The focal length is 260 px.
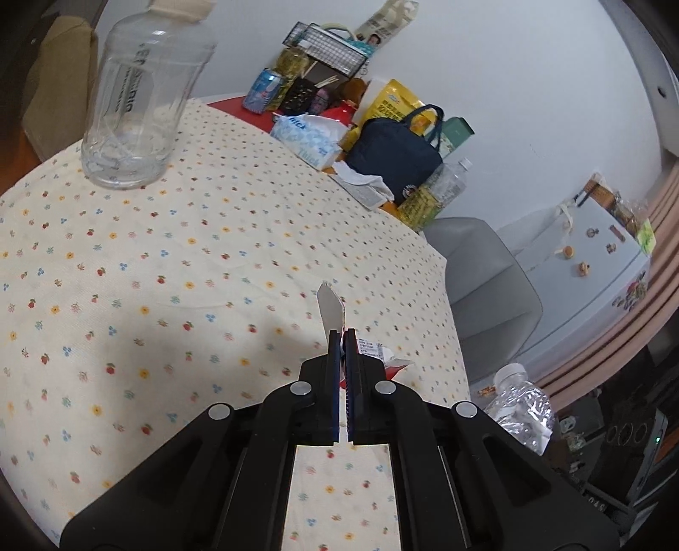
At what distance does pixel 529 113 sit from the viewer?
71.4cm

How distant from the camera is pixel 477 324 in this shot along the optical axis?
0.647 m

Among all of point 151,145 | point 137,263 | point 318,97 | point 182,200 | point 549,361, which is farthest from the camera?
point 549,361

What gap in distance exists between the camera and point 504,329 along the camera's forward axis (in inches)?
22.94

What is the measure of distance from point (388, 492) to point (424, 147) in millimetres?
694

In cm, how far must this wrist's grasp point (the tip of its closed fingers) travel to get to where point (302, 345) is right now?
11.2

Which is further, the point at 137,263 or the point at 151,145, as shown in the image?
the point at 151,145

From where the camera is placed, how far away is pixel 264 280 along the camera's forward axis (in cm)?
25.1

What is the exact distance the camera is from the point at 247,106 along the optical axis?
518 millimetres

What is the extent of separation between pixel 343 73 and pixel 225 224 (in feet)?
2.255

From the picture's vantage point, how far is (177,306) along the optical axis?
0.177m

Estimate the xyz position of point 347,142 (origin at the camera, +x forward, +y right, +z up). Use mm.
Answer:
(689, 24, 372)

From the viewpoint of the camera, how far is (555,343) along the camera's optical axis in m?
0.784

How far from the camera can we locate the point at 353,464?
178mm

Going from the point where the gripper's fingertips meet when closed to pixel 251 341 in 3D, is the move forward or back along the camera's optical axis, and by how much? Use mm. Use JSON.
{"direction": "forward", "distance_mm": 72}

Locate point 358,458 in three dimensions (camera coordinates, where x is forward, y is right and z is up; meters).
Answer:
(0.184, 0.017, -0.163)

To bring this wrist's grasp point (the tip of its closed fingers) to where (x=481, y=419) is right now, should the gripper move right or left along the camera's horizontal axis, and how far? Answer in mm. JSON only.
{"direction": "right", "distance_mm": 42}

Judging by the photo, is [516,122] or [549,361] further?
[549,361]

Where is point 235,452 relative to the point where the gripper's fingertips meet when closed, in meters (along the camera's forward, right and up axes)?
(-0.073, -0.030, -0.018)

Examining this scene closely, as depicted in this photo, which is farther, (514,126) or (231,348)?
(514,126)

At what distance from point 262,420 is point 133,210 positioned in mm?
246

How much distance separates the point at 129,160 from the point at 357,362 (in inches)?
10.91

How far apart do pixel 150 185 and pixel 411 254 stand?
0.470m

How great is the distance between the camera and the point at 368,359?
0.334 ft

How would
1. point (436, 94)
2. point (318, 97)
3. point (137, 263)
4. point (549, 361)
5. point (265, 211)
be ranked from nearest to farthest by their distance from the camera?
1. point (137, 263)
2. point (265, 211)
3. point (318, 97)
4. point (436, 94)
5. point (549, 361)

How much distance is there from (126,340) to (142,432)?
0.065 m

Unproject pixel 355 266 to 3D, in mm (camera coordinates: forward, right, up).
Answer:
(369, 23, 7)
